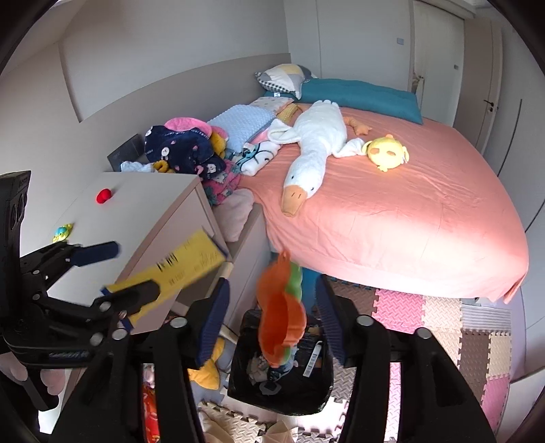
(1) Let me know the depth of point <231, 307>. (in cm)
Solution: It's about 70.3 cm away.
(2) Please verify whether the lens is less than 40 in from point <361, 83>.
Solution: Nope.
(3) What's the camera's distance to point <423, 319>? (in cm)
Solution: Roughly 77.3 cm from the viewpoint.
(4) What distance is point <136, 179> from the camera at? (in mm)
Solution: Estimated at 454 mm.
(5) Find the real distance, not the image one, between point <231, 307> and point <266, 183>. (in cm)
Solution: The distance is about 48.6 cm.
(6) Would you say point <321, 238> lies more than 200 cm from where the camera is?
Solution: Nope.
